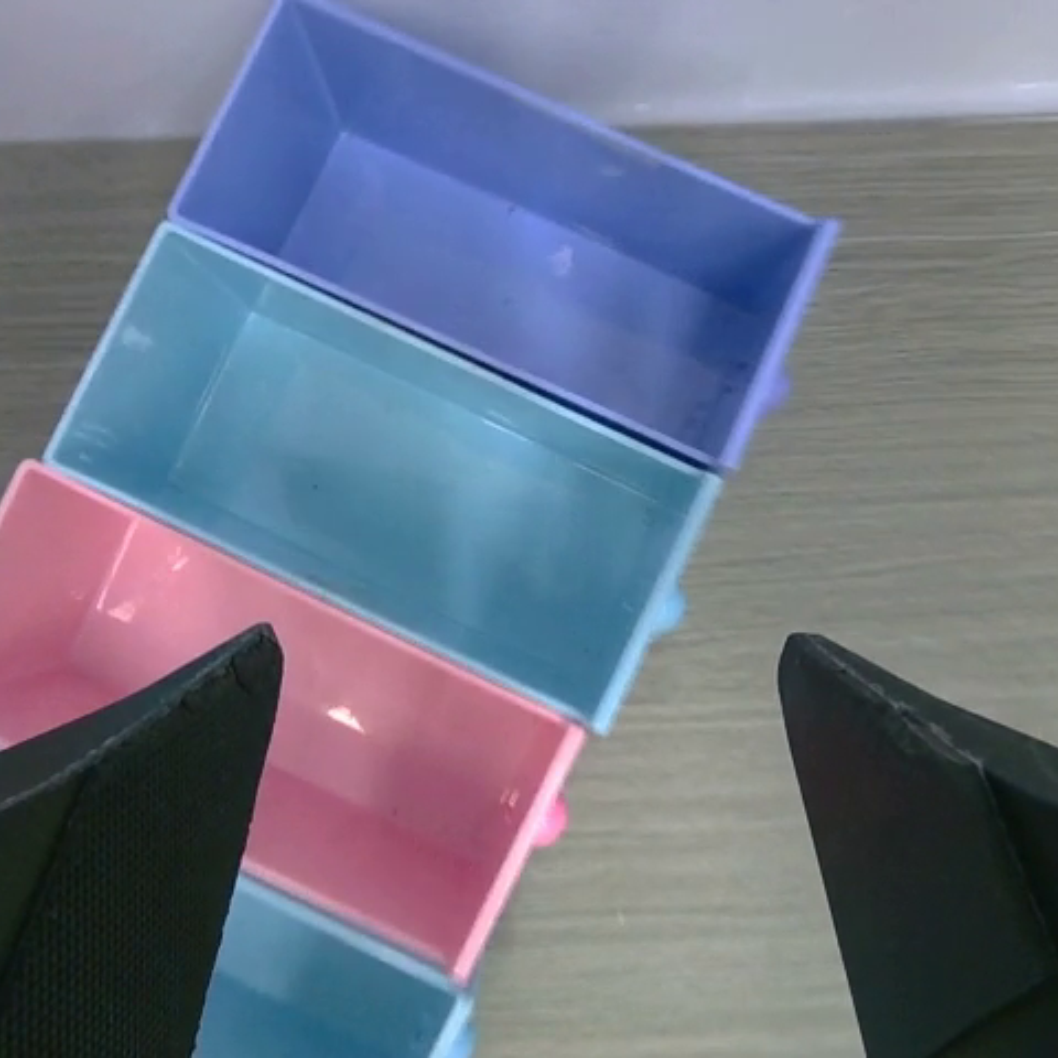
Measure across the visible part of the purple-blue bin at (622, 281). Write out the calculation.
Actual size ≈ 16.9 cm
Opposite edges: (223, 107), (783, 350)
Size in the image = √((783 - 223)² + (350 - 107)²) = 610 px
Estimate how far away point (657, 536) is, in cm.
30.1
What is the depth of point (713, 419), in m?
0.29
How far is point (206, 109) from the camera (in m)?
0.30
